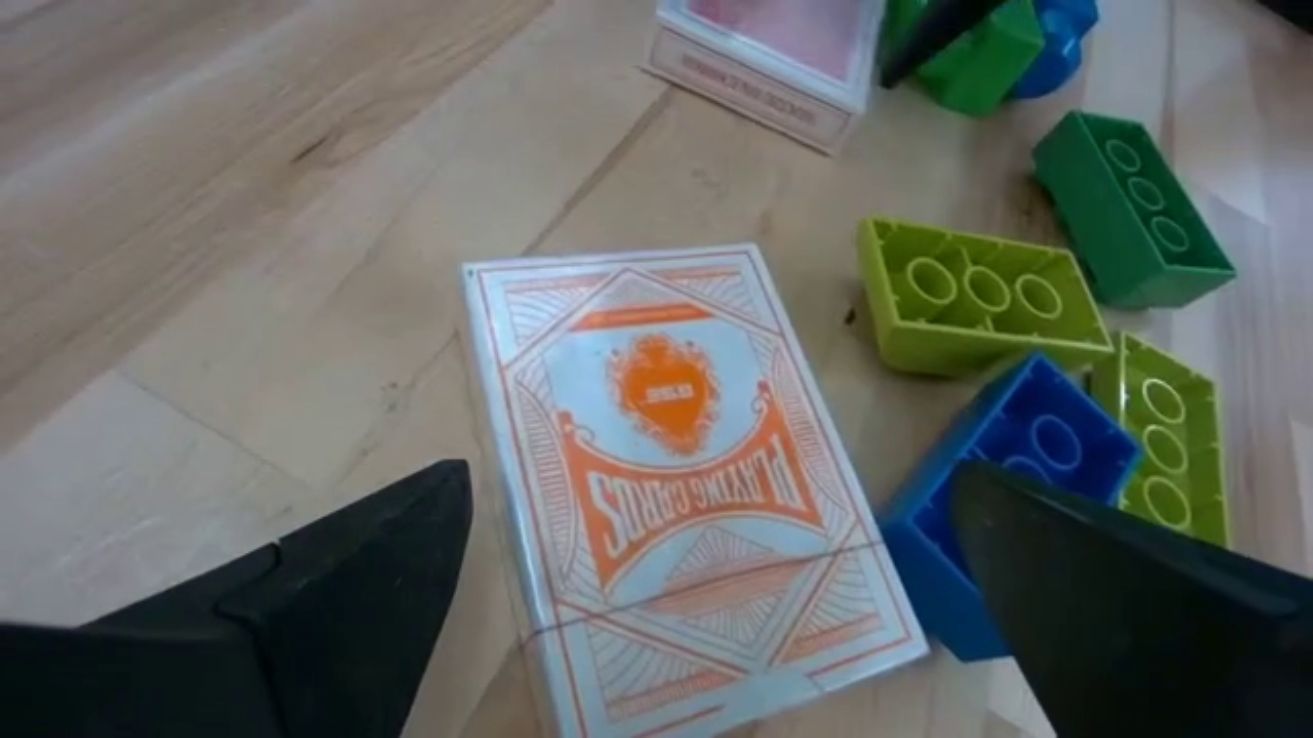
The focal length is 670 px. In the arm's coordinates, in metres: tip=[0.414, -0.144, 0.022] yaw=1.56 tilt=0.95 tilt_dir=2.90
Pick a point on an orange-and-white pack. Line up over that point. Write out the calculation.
Orange-and-white pack: pixel (678, 472)
Spot straight below the gripper: (702, 510)
Offset right in the image ~ -0.005 m
Offset up in the image ~ 0.007 m
Image right, in the arm's axes = (cos(yaw), sin(yaw)) = (cos(1.56), sin(1.56)) = (0.011, 1.000)
Image up, in the arm's axes = (-sin(yaw), cos(yaw)) = (-1.000, 0.011)
Move = offset right * image right + offset up * image up = -0.005 * (0.011, 1.000) + 0.007 * (-1.000, 0.011) = (-0.007, -0.005) m
Goal = tip + move = (0.414, -0.144) + (-0.007, -0.005) = (0.407, -0.149) m
Distance to move = sqrt((-0.007)**2 + (-0.005)**2) = 0.009 m
Lined up before moving (within 0.02 m)? 0.009 < 0.02, so yes
